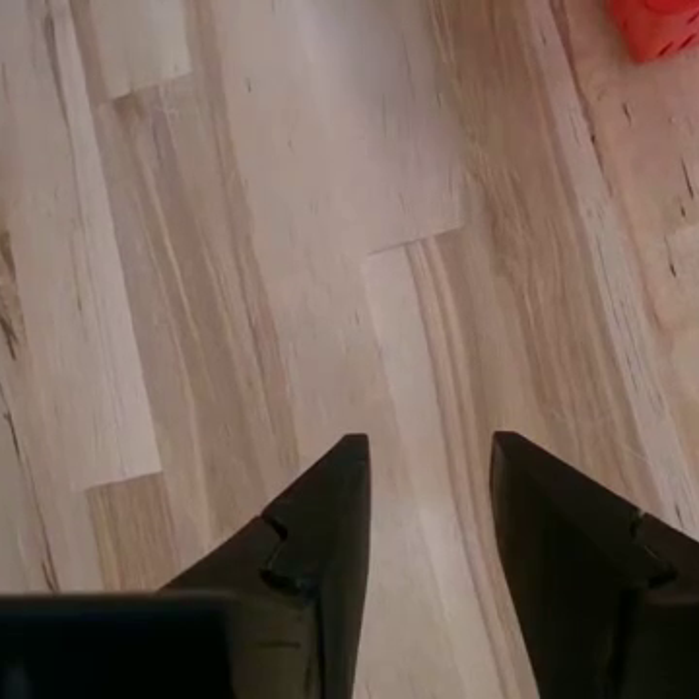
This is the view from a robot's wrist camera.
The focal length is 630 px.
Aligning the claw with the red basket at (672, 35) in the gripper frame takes 8.0 cm right and 7.9 cm up.
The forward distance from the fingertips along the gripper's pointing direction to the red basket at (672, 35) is 11.9 cm.
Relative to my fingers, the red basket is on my right.
